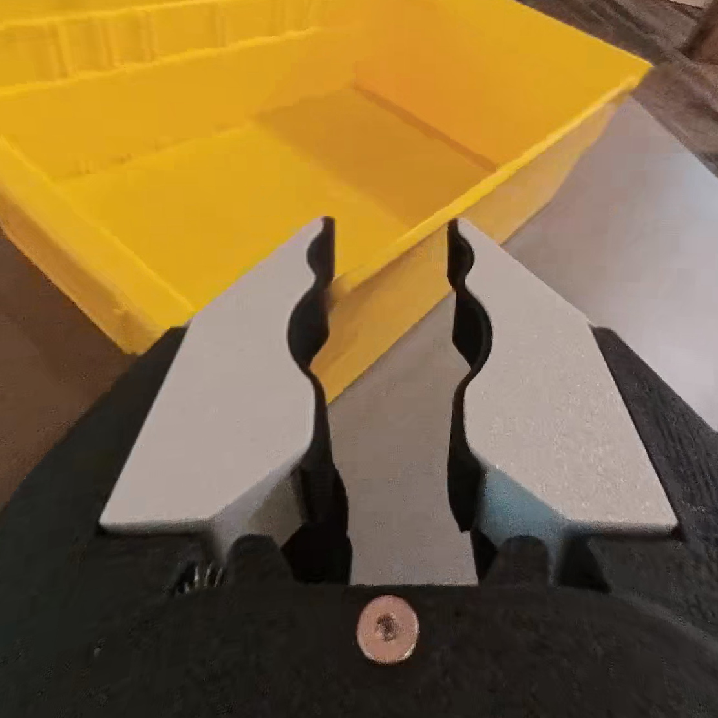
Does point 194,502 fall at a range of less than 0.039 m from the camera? no
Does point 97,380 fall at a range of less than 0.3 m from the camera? yes
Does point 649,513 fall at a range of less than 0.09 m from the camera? yes
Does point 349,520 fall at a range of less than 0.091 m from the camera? no
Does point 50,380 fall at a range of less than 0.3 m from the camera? yes
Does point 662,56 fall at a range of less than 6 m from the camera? yes
